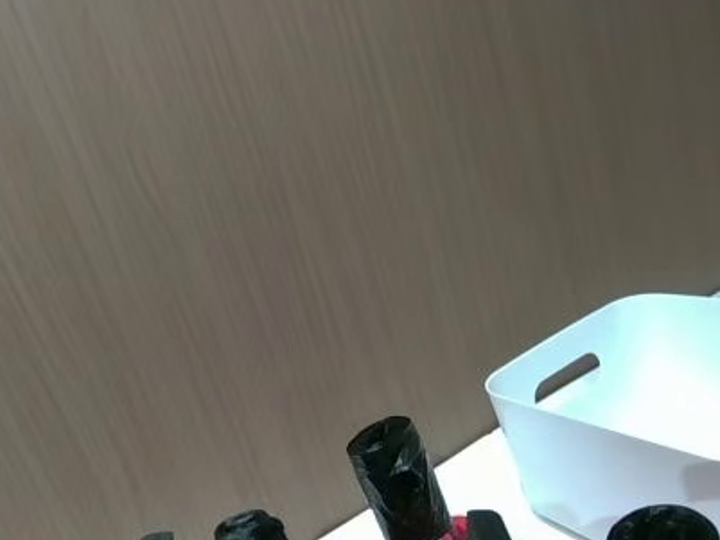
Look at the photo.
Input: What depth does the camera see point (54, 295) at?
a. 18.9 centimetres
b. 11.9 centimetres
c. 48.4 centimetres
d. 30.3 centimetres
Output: c
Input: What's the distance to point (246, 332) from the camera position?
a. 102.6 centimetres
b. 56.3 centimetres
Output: b
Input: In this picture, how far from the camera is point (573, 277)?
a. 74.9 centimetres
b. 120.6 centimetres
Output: a
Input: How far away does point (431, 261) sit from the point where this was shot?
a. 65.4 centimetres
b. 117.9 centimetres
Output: a
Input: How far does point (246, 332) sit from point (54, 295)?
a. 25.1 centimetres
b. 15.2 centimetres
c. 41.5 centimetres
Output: b
